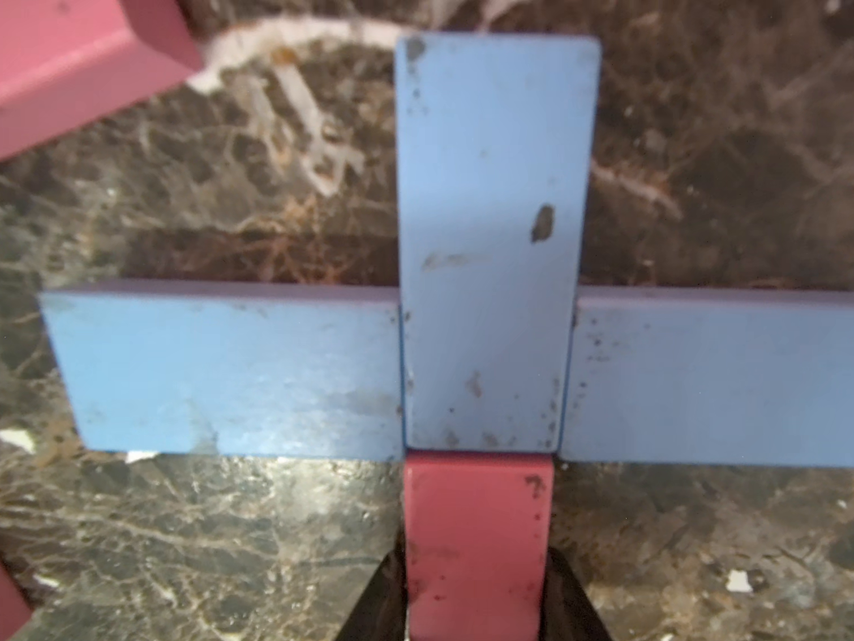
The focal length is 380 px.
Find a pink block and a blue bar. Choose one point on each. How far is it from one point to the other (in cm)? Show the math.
Pink block: at (479, 499), depth: about 7.3 cm
Blue bar: at (230, 369), depth: about 6.6 cm
Difference in the image plane: about 4.9 cm
Depth difference = 7.3 - 6.6 = 0.7 cm
Total distance = sqrt(difference in the image plane^2 + depth difference^2) = sqrt(4.9^2 + 0.7^2) = 4.9 cm
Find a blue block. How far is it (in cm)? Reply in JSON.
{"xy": [475, 376], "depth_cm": 6.6}
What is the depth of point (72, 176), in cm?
7.0
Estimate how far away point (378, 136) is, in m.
0.068
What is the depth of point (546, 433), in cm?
6.9
